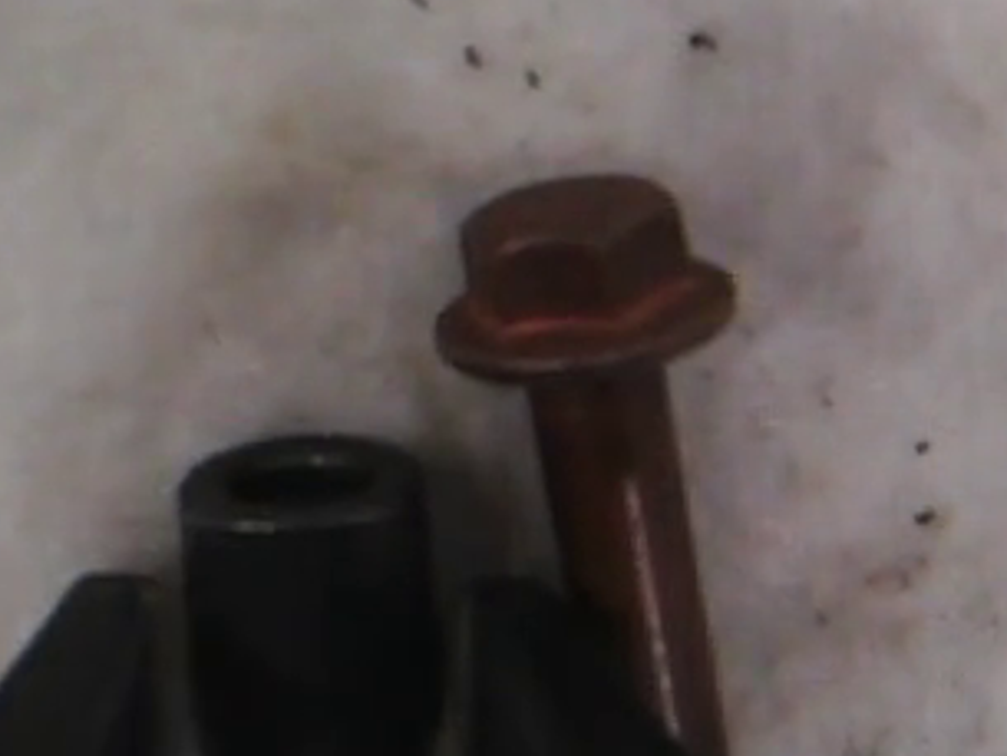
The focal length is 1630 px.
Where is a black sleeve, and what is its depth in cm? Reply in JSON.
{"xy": [312, 727], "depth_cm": 10.9}
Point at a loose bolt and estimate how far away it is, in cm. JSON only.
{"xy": [609, 444], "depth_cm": 11.1}
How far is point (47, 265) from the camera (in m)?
0.118
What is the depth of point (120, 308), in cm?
11.9
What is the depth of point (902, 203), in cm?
12.1
